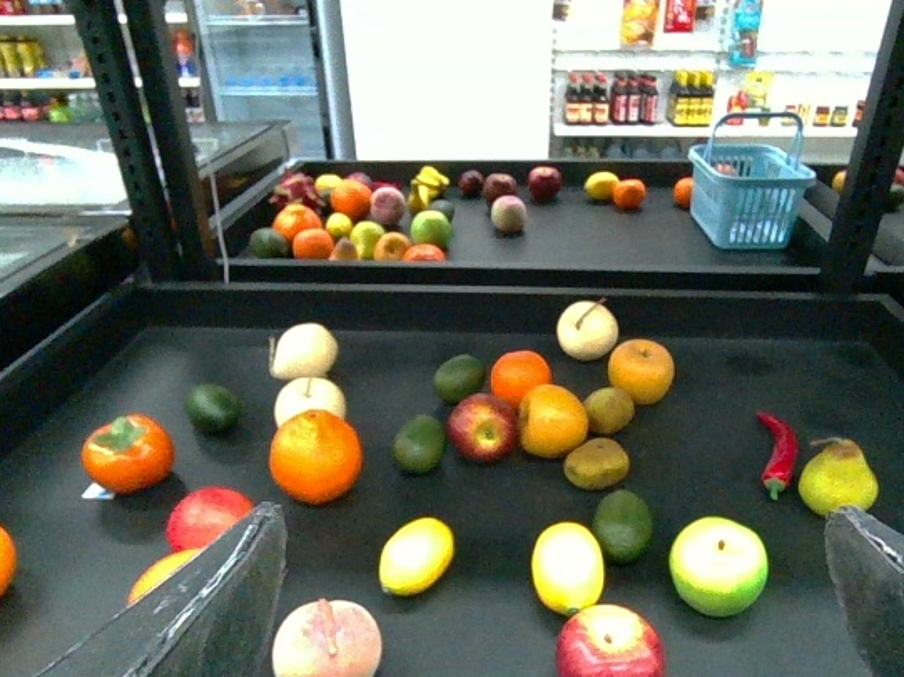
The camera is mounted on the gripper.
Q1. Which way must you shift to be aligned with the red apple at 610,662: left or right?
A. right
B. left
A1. A

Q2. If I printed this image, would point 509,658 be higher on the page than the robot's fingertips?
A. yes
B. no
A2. B

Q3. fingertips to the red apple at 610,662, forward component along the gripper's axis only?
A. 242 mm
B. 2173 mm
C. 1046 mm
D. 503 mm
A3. A

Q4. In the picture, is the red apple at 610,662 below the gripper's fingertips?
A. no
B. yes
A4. B

